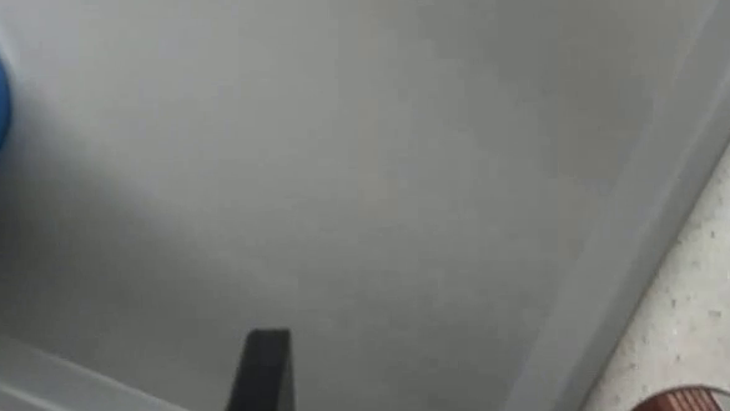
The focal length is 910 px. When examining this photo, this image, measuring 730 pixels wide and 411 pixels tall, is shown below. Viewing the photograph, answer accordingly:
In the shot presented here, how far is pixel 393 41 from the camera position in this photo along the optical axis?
296 millimetres

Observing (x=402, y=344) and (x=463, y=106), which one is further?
(x=402, y=344)

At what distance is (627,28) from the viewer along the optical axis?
29.0 centimetres

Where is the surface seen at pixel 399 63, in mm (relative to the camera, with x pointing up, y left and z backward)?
(46, -11, -297)

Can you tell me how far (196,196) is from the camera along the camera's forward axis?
31.2 centimetres

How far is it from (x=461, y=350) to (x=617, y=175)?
80 mm

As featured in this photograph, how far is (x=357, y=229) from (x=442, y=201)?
0.030 m

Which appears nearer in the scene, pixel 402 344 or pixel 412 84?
pixel 412 84

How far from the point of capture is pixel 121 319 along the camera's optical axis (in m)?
0.325

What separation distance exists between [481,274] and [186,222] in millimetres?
103

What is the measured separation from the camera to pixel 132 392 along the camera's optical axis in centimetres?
33.0

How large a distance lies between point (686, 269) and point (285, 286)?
138 millimetres

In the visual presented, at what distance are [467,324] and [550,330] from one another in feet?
0.095

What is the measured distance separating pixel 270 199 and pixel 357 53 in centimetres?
5.7

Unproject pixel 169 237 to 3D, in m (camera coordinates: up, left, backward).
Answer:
(-0.011, 0.068, -0.316)

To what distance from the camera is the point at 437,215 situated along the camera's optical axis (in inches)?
12.14

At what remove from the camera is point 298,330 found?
32.1 centimetres

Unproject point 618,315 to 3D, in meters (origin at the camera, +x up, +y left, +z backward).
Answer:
(-0.036, -0.083, -0.296)

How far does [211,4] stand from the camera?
29.7 centimetres

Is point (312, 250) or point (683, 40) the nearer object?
point (683, 40)

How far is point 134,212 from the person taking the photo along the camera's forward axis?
0.315 meters
